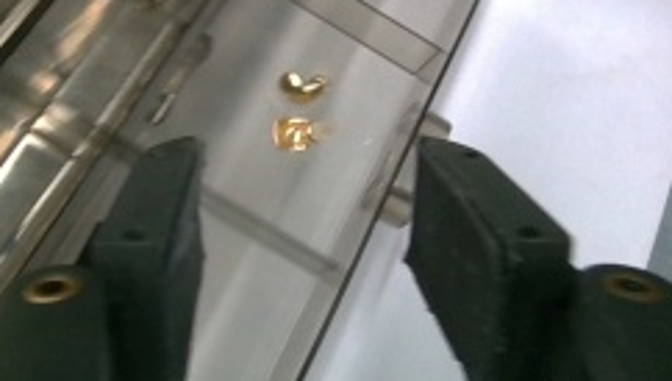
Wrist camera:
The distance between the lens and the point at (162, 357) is 2.8 in.
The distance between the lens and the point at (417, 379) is 7.9 in.
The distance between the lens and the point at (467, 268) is 3.3 in.
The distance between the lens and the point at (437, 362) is 8.1 in.
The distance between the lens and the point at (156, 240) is 2.9 in.
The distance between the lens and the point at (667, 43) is 10.7 in.
